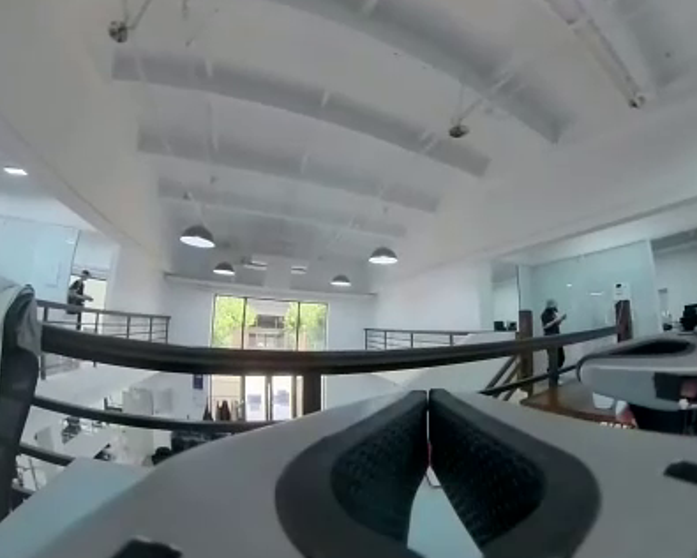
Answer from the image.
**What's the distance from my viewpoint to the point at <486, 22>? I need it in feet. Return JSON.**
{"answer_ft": 5.4}

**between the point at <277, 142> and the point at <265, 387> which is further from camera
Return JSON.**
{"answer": "point at <265, 387>"}

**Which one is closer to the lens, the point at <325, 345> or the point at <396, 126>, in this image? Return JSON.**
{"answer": "point at <396, 126>"}

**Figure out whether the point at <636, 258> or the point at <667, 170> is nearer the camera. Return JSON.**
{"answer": "point at <667, 170>"}

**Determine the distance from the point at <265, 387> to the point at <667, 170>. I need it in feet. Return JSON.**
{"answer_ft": 29.5}

